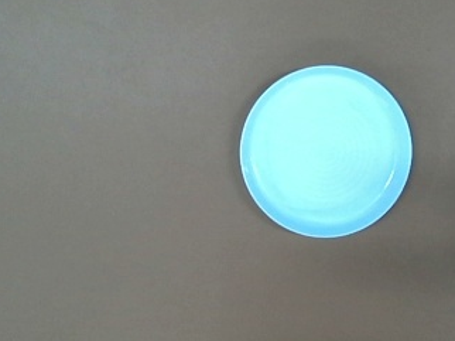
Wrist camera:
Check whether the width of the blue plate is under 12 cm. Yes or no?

No.

